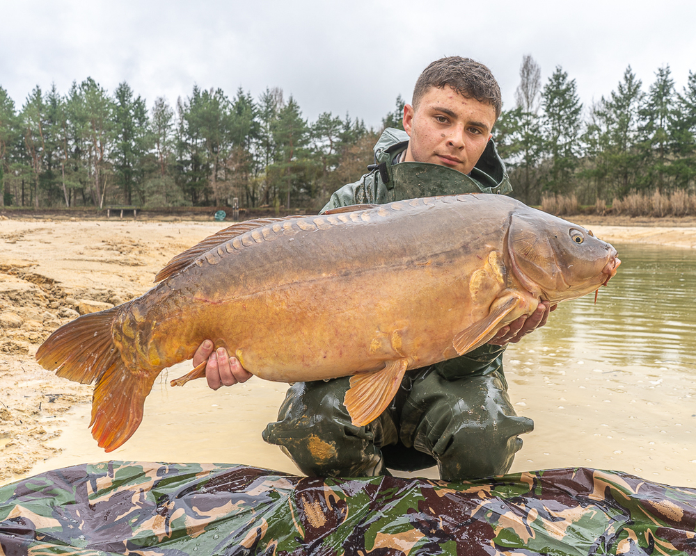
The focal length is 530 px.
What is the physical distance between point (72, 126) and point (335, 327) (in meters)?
48.7

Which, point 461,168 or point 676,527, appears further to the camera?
point 461,168

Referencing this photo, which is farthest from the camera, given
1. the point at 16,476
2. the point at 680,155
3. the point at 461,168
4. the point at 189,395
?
the point at 680,155

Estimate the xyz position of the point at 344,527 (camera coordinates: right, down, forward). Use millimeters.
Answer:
(-11, 850, 1784)

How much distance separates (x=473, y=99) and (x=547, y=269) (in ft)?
3.74

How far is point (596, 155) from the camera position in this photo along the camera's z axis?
116 feet

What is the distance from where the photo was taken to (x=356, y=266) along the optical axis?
1822 mm

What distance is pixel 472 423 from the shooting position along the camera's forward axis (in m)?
2.27

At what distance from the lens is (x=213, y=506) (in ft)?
6.21

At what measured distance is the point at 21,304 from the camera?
15.5ft

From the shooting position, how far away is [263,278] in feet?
6.15

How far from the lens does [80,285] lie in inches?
219

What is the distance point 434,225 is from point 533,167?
40.4 meters

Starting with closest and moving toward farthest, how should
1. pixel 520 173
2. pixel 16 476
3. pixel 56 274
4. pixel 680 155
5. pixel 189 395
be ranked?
pixel 16 476, pixel 189 395, pixel 56 274, pixel 680 155, pixel 520 173

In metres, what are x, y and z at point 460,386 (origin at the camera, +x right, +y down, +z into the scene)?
(0.52, 0.50, 2.42)

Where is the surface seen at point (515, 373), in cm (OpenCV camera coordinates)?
(133, 76, 418)

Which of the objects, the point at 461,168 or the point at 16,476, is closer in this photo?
the point at 16,476

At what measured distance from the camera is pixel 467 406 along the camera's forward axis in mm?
2324

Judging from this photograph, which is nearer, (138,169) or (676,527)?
(676,527)

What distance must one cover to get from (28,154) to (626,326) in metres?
50.0

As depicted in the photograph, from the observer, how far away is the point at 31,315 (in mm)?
4535

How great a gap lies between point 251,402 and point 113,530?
1.69m

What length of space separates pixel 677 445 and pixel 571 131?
39.9 meters
